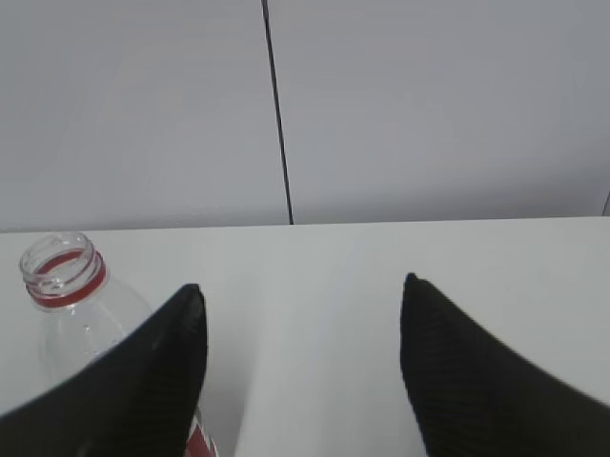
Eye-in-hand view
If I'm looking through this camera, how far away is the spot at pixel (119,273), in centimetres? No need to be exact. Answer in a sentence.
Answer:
The spot at pixel (119,273) lies at roughly 52 cm from the camera.
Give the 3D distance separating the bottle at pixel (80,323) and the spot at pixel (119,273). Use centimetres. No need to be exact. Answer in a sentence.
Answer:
Going straight from the bottle at pixel (80,323) to the spot at pixel (119,273) covers 33 cm.
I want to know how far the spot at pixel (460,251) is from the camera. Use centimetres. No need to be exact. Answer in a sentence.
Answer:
The spot at pixel (460,251) is at a depth of 50 cm.
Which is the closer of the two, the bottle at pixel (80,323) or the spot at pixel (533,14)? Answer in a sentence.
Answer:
Of the bottle at pixel (80,323) and the spot at pixel (533,14), the lower depth value goes to the bottle at pixel (80,323).
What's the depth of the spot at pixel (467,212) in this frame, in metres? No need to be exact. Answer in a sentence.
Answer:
The distance between the lens and the spot at pixel (467,212) is 0.58 m.
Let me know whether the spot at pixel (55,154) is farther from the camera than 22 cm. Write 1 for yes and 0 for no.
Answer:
1
